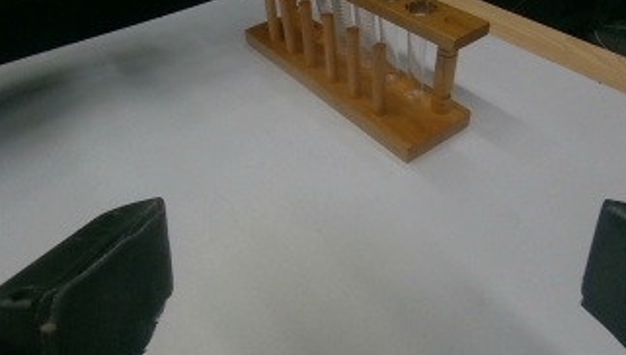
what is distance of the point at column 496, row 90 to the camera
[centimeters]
36.3 centimeters

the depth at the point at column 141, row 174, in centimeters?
32.1 centimeters

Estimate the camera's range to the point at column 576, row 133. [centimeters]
31.7 centimeters

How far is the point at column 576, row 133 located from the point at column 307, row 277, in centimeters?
23.6 centimeters

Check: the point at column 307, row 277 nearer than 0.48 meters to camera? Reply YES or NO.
YES

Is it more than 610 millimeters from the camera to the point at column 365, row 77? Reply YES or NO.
NO

